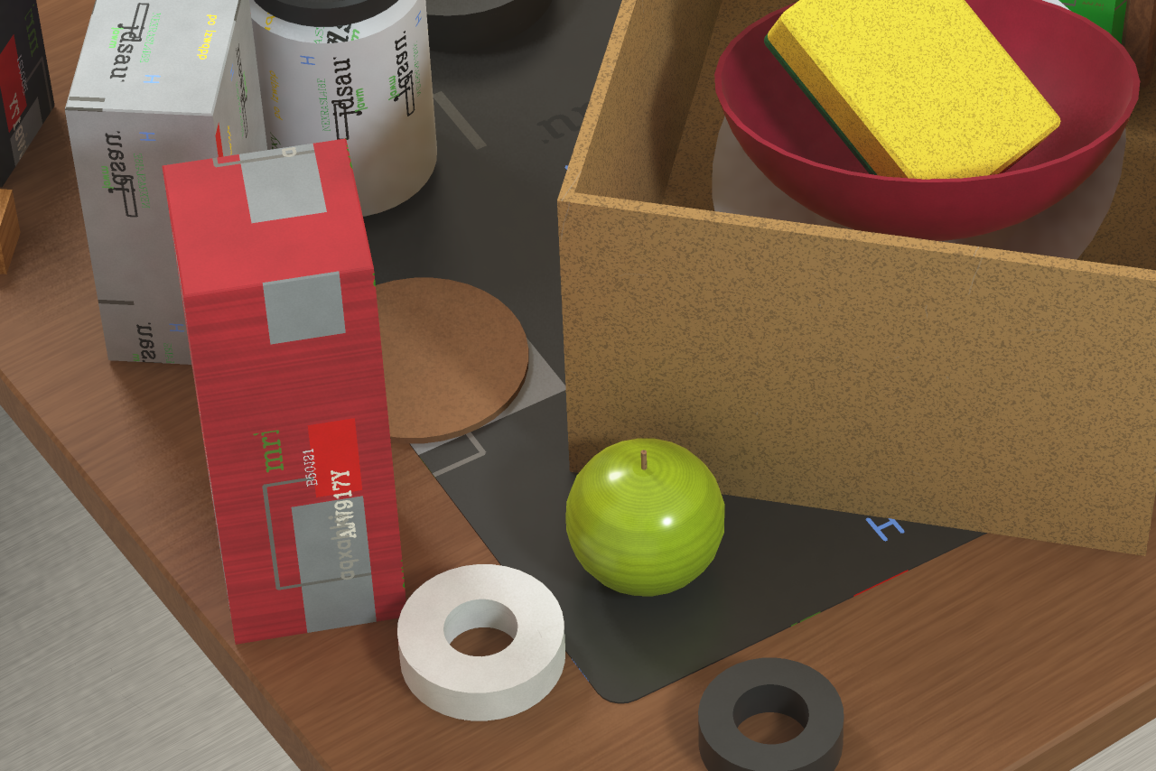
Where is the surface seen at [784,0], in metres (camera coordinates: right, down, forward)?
(0.105, -0.196, 1.919)

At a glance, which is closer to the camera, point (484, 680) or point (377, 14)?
point (484, 680)

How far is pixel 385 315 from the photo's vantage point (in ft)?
5.815

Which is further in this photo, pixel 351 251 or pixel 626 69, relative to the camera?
pixel 626 69

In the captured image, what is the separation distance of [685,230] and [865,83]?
0.139 metres

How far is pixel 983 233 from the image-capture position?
1.677 m

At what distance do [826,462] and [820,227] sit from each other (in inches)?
5.48

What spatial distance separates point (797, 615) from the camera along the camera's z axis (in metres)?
1.645

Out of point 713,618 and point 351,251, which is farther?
point 713,618

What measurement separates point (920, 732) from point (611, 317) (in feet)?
0.726

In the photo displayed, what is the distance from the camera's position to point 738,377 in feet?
5.372

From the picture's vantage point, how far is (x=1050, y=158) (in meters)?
1.738

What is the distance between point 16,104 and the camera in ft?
6.038

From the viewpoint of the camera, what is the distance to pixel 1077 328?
1570 millimetres

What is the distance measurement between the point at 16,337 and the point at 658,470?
0.342m

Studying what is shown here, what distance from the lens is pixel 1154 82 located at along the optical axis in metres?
1.869

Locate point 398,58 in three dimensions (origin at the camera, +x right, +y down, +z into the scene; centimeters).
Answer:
(-8.3, -15.2, 175.8)

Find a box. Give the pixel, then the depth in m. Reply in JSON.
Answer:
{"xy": [289, 387], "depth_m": 1.535}
